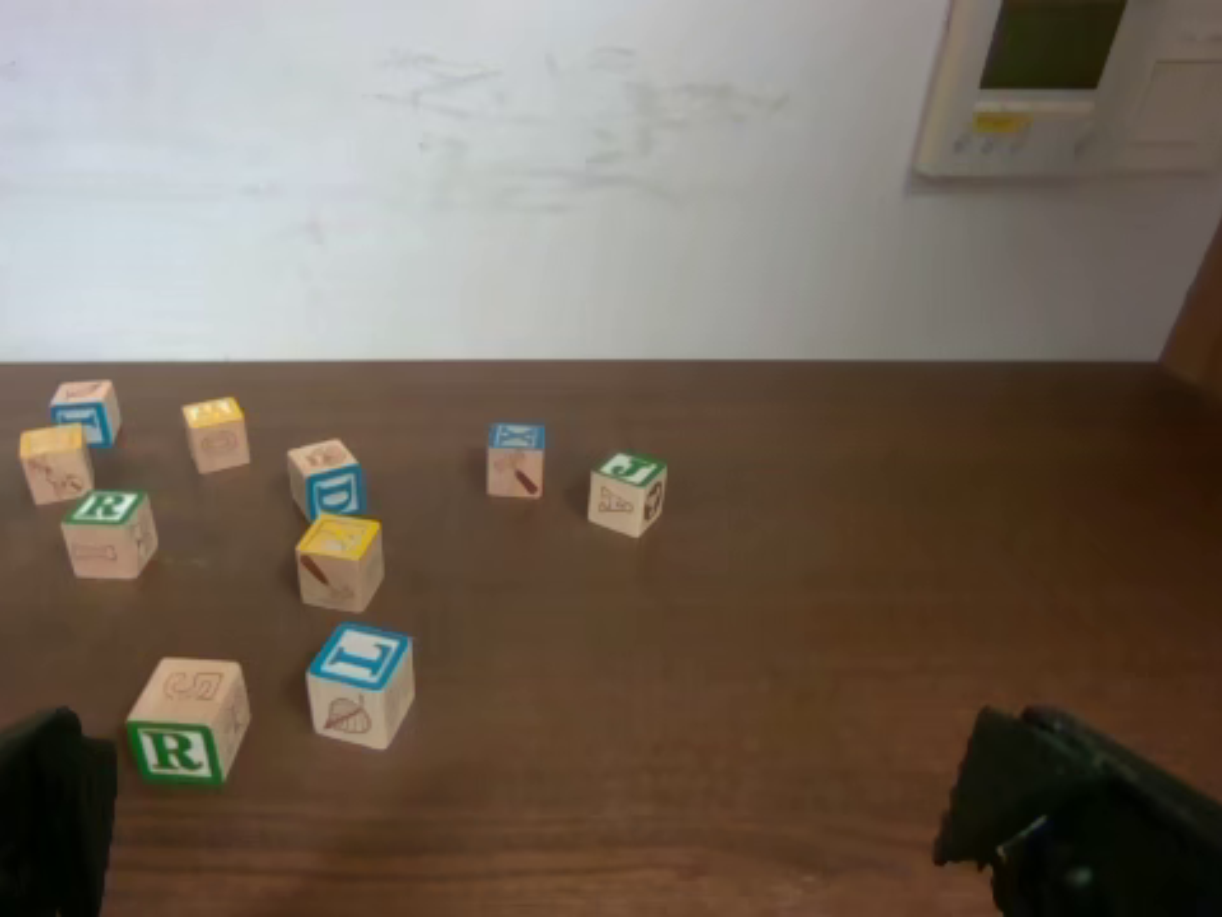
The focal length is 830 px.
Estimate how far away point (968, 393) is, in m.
0.60
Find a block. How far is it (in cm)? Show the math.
Location: (360, 676)
Opposite edges: (347, 739), (375, 630)
Size in pixels = sqrt((375 - 347)^2 + (739 - 630)^2) = 113 px
Actual size: about 4.1 cm
Distance = focal length * actual size / size in pixels = 830 * 4.1 / 113 = 30.1 cm
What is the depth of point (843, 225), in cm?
59.4
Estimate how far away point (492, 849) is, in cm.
27.2
